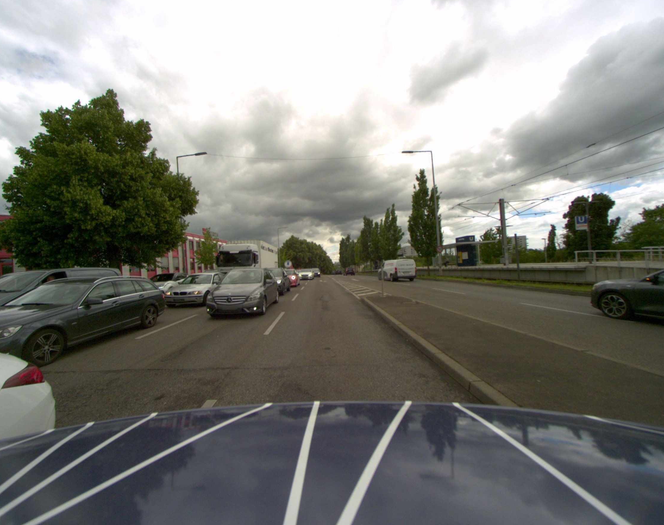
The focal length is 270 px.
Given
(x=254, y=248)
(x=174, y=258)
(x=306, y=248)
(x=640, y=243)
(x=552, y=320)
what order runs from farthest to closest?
1. (x=306, y=248)
2. (x=174, y=258)
3. (x=640, y=243)
4. (x=254, y=248)
5. (x=552, y=320)

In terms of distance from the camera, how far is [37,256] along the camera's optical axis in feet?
43.2

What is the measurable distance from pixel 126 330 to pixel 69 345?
1439 mm

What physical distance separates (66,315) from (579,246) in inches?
2223

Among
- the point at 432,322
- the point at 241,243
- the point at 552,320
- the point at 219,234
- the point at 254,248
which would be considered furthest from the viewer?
the point at 219,234

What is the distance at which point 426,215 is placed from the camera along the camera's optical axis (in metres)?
26.1

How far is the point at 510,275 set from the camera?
78.1ft

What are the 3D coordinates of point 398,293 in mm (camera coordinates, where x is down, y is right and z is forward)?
(1650, 3507, 14543)

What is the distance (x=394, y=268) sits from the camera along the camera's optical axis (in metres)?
22.8

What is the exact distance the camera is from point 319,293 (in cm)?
1618

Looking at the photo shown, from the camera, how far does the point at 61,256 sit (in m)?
12.4

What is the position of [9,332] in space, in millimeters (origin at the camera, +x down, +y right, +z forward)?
(1109, -5133, 4015)

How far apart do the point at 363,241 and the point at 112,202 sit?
1498 inches

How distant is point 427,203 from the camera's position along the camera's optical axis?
2618 cm

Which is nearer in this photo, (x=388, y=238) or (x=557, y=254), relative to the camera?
(x=388, y=238)

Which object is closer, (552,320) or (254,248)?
(552,320)

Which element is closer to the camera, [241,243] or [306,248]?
[241,243]

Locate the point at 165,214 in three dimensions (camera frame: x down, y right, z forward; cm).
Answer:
(-269, -934, 1472)

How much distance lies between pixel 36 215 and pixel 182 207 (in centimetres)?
687

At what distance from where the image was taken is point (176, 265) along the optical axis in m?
38.4

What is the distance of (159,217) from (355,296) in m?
11.5

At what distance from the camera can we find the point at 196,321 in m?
8.47

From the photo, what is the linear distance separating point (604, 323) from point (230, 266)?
673 inches
